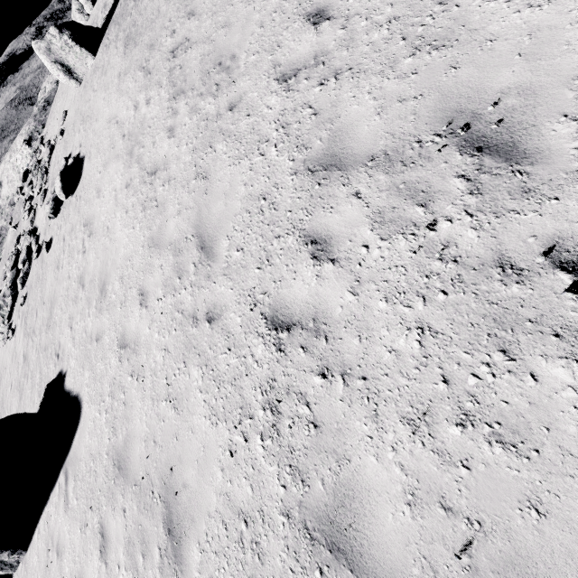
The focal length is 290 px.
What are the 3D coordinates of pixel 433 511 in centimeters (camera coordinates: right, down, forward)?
(117, 180, 233)

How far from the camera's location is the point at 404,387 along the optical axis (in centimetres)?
268

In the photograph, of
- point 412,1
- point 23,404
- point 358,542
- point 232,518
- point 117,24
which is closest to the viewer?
point 358,542

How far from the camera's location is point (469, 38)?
10.5 feet

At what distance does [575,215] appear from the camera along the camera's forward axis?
2.31 m

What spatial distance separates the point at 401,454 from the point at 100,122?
14.7 meters

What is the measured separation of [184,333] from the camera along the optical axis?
15.7 feet

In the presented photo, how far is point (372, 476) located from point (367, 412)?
0.54 meters

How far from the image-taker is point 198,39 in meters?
7.53

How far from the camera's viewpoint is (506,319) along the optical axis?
7.84 feet

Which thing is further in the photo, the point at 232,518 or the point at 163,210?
the point at 163,210

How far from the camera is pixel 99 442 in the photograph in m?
5.66

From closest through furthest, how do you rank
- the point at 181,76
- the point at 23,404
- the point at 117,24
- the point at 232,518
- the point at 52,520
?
the point at 232,518 → the point at 52,520 → the point at 181,76 → the point at 23,404 → the point at 117,24

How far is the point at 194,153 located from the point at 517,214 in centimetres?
579

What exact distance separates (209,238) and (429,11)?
4.31m

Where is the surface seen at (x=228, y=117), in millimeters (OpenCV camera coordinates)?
(-1195, -3354, 5664)

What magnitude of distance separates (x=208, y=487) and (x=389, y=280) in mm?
3426

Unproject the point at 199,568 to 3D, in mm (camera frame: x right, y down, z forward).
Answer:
(-1086, 3378, 3492)

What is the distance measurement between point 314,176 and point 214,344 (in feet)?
9.17

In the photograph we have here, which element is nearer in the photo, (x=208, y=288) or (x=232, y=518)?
(x=232, y=518)

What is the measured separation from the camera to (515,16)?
2.99 metres

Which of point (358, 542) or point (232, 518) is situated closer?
point (358, 542)

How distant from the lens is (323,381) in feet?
10.3
